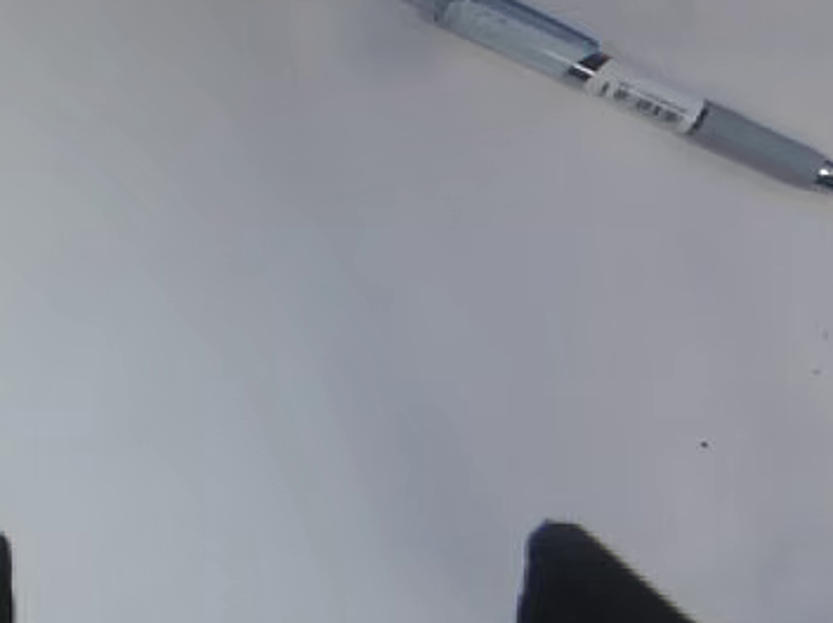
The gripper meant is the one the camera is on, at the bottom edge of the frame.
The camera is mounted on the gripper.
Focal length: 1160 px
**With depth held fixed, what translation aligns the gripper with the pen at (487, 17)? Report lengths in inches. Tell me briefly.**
About 2.7 inches to the right and 1.1 inches up.

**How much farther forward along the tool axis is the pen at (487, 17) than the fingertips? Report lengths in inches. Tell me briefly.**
About 9.9 inches.

